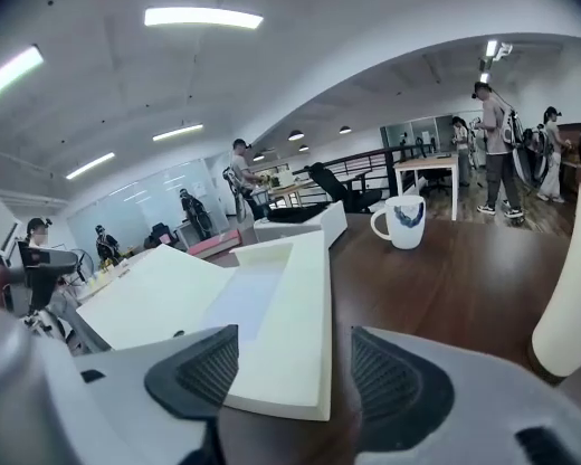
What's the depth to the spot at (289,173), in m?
2.71 m
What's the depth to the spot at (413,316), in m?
0.16 m
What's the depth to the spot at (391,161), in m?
2.08 m
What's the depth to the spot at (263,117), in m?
3.47 m
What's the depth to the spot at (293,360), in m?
0.11 m
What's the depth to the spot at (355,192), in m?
1.91 m
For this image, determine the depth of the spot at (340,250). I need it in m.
0.37 m
